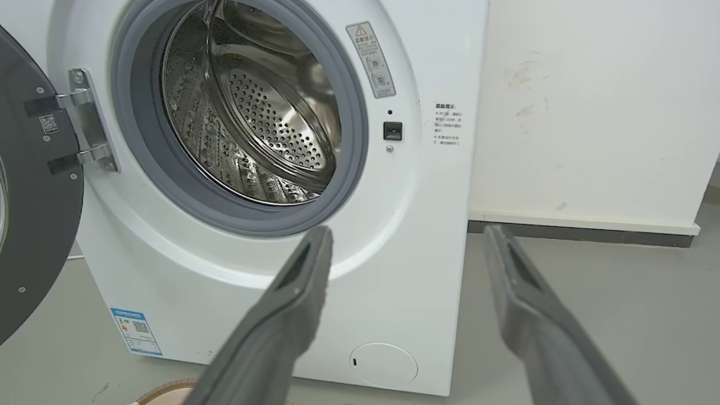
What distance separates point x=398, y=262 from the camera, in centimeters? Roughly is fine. 53
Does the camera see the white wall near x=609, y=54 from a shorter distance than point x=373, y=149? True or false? false
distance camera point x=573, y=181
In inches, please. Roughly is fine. 40
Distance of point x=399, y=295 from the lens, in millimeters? 559
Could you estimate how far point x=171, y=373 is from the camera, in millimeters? 765
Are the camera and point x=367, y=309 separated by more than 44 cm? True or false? true
